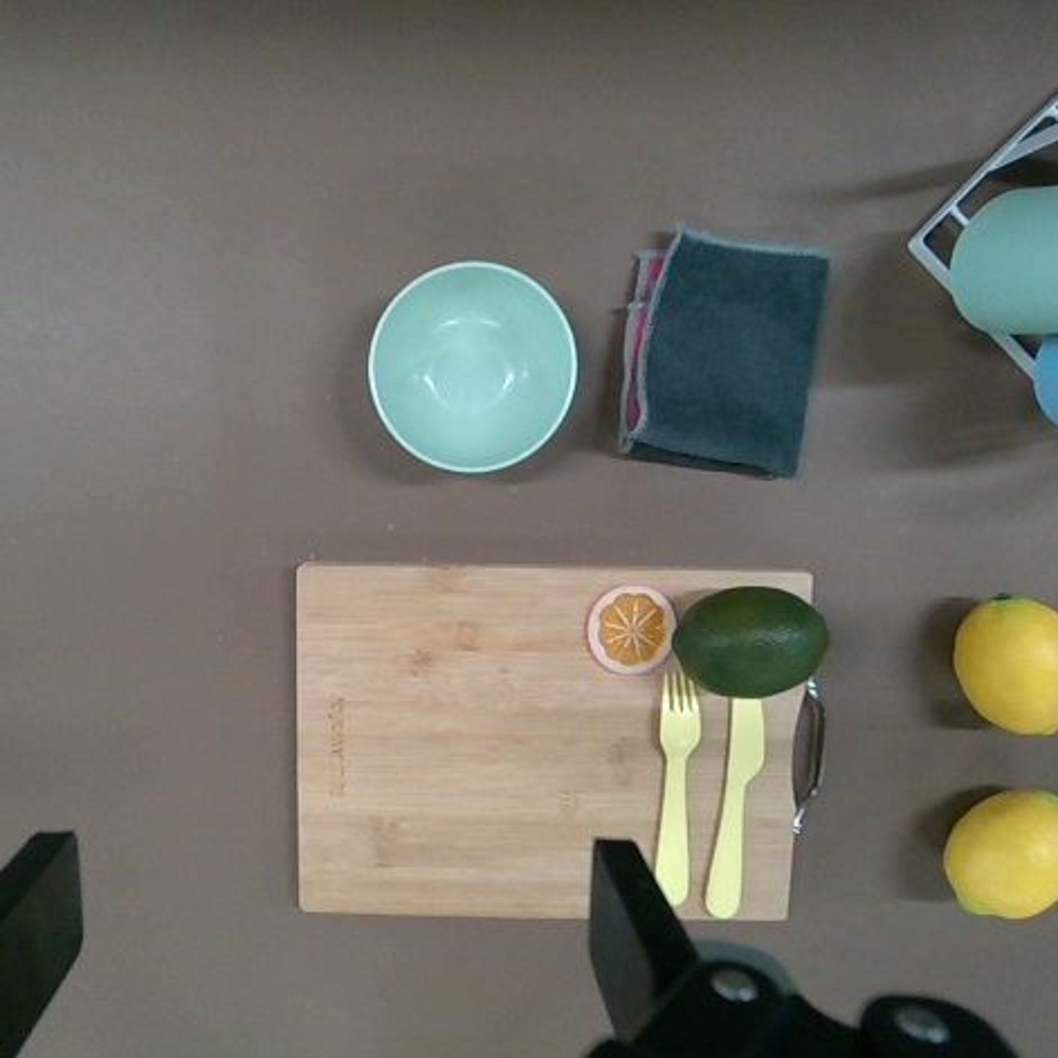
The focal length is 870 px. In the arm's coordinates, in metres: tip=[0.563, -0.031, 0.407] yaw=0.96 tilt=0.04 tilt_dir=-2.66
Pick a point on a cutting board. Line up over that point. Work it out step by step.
Cutting board: at (472, 751)
Going straight down, the gripper lands at: (402, 577)
Offset right in the image ≈ 0.045 m
Offset up in the image ≈ -0.116 m
Image right, in the arm's axes = (cos(yaw), sin(yaw)) = (cos(0.96), sin(0.96)) = (0.574, 0.819)
Image up, in the arm's axes = (-sin(yaw), cos(yaw)) = (-0.819, 0.574)
Move = offset right * image right + offset up * image up = 0.045 * (0.574, 0.819) + (-0.116) * (-0.819, 0.574) = (0.121, -0.030) m
Target = tip + move = (0.563, -0.031) + (0.121, -0.030) = (0.684, -0.061) m
Distance to move = sqrt(0.121^2 + (-0.030)^2) = 0.125 m
Lined up to begin with (within 0.02 m)? 0.125 >= 0.02, so no
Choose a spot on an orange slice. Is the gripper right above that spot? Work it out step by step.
Orange slice: at (632, 618)
Going straight down, the gripper lands at: (402, 577)
Offset right in the image ≈ 0.145 m
Offset up in the image ≈ -0.028 m
Image right, in the arm's axes = (cos(yaw), sin(yaw)) = (cos(0.96), sin(0.96)) = (0.574, 0.819)
Image up, in the arm's axes = (-sin(yaw), cos(yaw)) = (-0.819, 0.574)
Move = offset right * image right + offset up * image up = 0.145 * (0.574, 0.819) + (-0.028) * (-0.819, 0.574) = (0.106, 0.103) m
Target = tip + move = (0.563, -0.031) + (0.106, 0.103) = (0.669, 0.072) m
Distance to move = sqrt(0.106^2 + 0.103^2) = 0.148 m
Lined up (within 0.02 m)? 0.148 >= 0.02, so no
